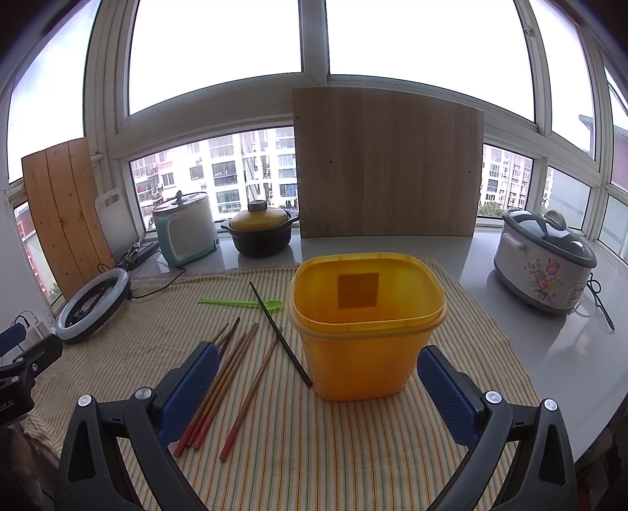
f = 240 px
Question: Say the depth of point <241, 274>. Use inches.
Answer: 19.9 inches

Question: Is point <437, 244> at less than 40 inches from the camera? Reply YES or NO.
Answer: YES

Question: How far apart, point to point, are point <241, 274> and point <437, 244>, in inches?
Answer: 20.4 inches

